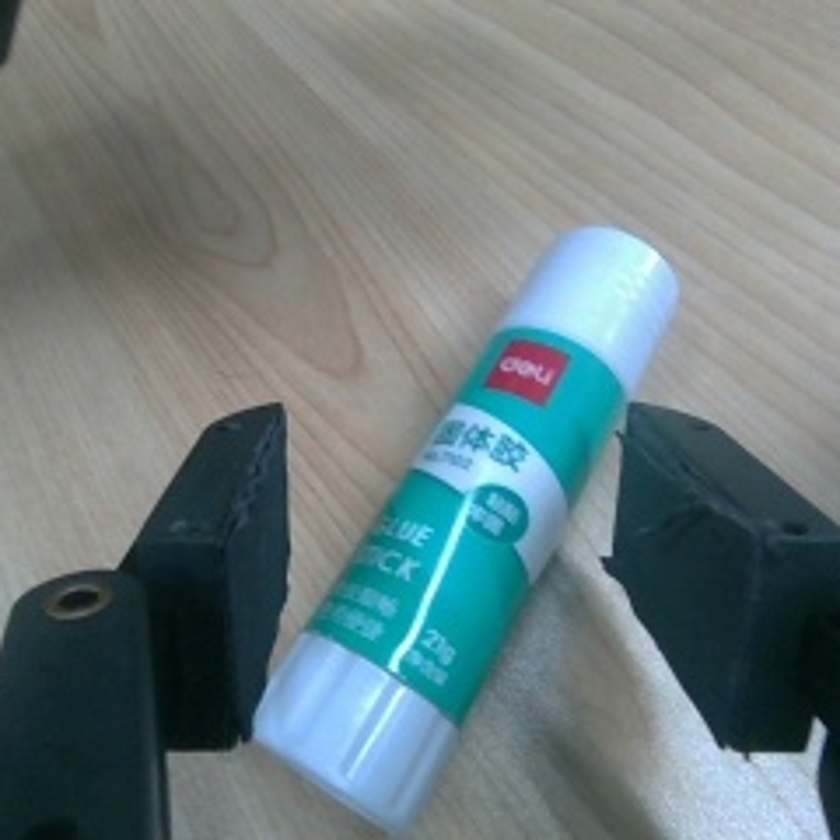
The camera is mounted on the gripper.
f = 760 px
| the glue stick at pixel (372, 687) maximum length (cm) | 10 |
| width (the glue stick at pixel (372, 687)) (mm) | 24 |
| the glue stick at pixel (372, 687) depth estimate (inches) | 4 |
